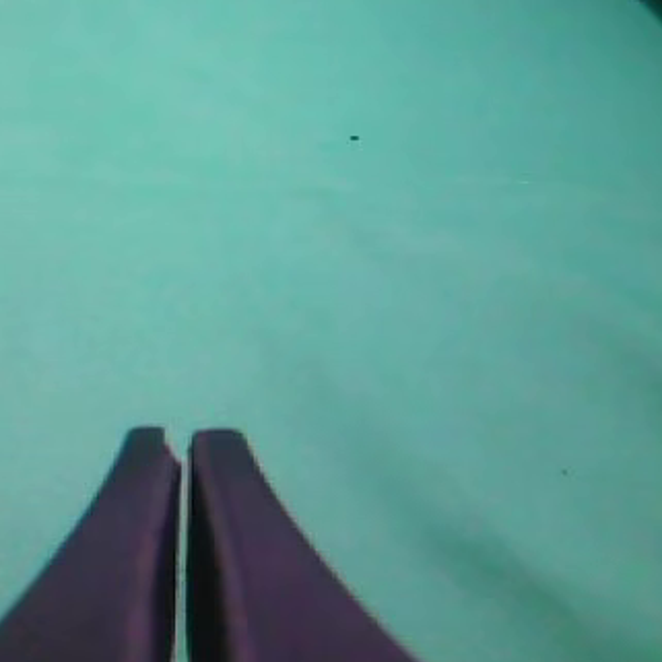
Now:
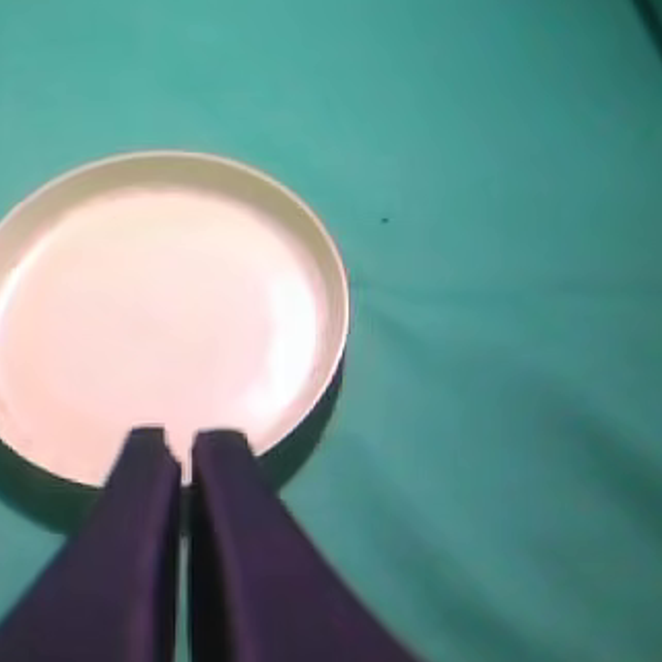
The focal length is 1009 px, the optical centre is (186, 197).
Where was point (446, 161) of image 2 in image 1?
[425, 94]
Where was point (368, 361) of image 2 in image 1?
[320, 261]
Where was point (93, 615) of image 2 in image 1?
on the gripper
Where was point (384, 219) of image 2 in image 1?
[349, 135]
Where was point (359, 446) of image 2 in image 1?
[304, 345]
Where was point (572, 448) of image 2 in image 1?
[599, 368]
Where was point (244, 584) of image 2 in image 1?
on the gripper
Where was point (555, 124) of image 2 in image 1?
[554, 73]
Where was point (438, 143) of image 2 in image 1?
[416, 78]
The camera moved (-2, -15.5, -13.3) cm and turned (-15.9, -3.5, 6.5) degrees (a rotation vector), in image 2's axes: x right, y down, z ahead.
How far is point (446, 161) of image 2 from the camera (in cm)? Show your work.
Same point in image 1: (425, 94)
Lens distortion: small
Without the rotation = (425, 94) rotated by (15.9, 3.5, -6.5) degrees = (481, -243)
Shift in y = -243 - 161 = -404 px
Pixels from centre = -243 - 197 = -440 px
Depth = (focal length * move down - pixels from centre * move ahead) / shift = (1009 * (-15.5) - (-440) * (-13.3)) / (-404) = (-15639.5 - 5852) / (-404) = -21491.5 / (-404) = 53.2 cm
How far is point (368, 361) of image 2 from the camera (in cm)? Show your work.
Same point in image 1: (320, 261)
Lens distortion: small
Without the rotation = (320, 261) rotated by (15.9, 3.5, -6.5) degrees = (378, -43)
Shift in y = -43 - 361 = -404 px
Pixels from centre = -43 - 197 = -240 px
Depth = (focal length * move down - pixels from centre * move ahead) / shift = (1009 * (-15.5) - (-240) * (-13.3)) / (-404) = (-15639.5 - 3192) / (-404) = -18831.5 / (-404) = 46.6 cm
